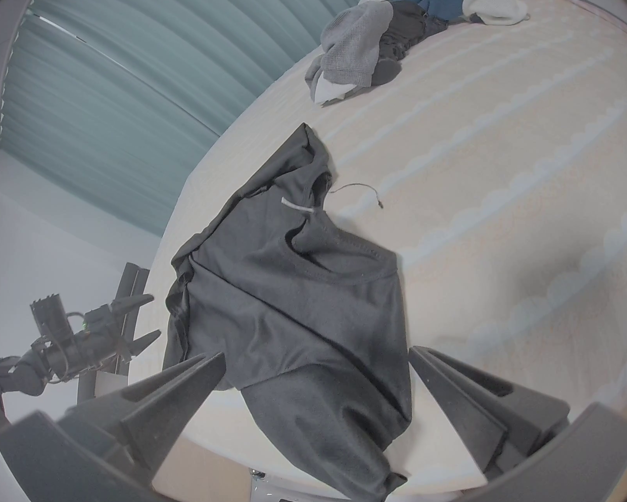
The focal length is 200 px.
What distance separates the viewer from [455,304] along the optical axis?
111mm

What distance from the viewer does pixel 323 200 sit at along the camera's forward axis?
0.23 metres

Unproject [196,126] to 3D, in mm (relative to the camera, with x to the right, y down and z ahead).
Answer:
(-916, -977, 1284)

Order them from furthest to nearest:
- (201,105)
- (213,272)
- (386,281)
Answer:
(201,105)
(213,272)
(386,281)

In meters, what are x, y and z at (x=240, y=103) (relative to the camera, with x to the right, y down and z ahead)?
(-0.534, -1.081, 1.229)

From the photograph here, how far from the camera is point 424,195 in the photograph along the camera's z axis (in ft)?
0.51

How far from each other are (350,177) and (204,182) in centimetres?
72.8

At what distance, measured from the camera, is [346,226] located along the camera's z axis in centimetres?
19.3

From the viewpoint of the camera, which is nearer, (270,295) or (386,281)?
(386,281)

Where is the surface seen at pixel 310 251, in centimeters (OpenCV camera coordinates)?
(-0.3, 0.1, 19.0)

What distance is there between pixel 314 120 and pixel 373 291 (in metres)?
0.33

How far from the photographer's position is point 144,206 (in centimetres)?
178.0

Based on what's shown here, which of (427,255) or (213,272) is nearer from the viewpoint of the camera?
(427,255)

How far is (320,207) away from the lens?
0.22m

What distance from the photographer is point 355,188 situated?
20.5cm

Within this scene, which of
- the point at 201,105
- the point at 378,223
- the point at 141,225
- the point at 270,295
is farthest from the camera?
the point at 141,225

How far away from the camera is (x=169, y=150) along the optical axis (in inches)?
54.60

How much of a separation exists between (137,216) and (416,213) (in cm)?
275.5

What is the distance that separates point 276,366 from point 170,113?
1.85 m

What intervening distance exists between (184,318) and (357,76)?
0.51m

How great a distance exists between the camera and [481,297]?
0.10 m

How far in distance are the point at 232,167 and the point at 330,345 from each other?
556 mm

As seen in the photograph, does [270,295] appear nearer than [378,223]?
No
